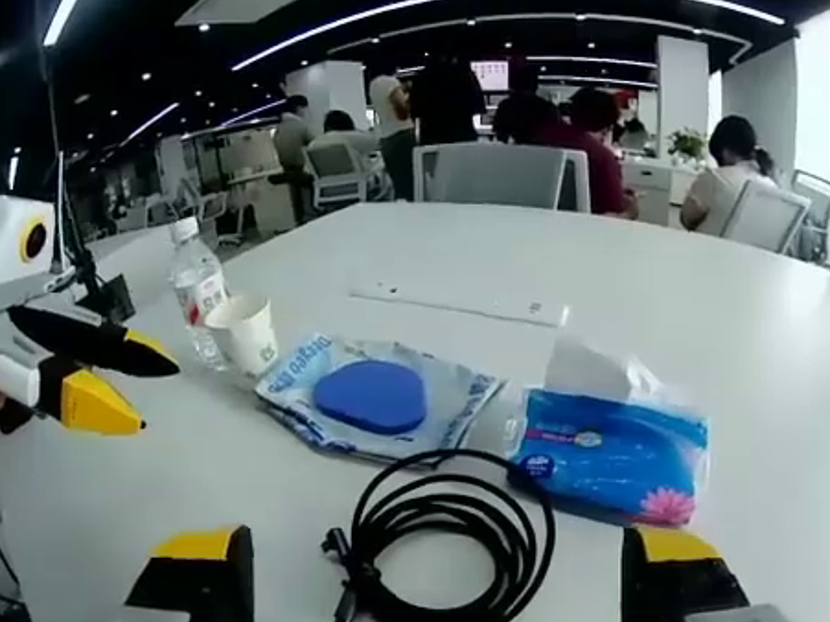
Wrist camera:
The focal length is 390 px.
Suppose the plastic bottle near column 197, row 276 and the blue tissue pack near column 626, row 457 traded spots. Would the plastic bottle near column 197, row 276 then be farther from the camera than the blue tissue pack? Format: JSON Answer: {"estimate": "no"}
Rotating the picture 90 degrees counterclockwise, which would sit farther left, the blue disc or the plastic bottle near column 197, row 276? Format: JSON Answer: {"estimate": "the plastic bottle"}
A curtain drawn sideways across the camera's view hides the blue disc sooner than the plastic bottle near column 197, row 276. Was it drawn from the right or left? Format: JSON Answer: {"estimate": "right"}
Lowering the maximum range of a depth filter until one of the blue disc or the blue tissue pack is dropped, which goes first? Format: JSON Answer: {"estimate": "the blue disc"}
Laying a cloth over one half of the frame, right or left, which half leaves the blue tissue pack covered? Format: JSON Answer: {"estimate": "right"}
If this photo were printed on thin paper and viewed from the back against a light, which side would the paper cup be on, left or right? Format: JSON Answer: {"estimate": "right"}
